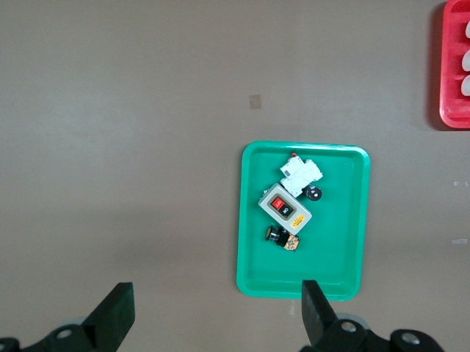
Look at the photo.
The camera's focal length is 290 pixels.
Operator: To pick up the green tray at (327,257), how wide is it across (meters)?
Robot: ~0.263 meters.
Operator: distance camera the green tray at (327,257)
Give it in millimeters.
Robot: ~622 millimeters.
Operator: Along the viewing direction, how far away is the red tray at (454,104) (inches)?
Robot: ~23.3 inches.
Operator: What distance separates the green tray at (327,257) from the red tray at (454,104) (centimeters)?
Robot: ~41.8 centimeters.
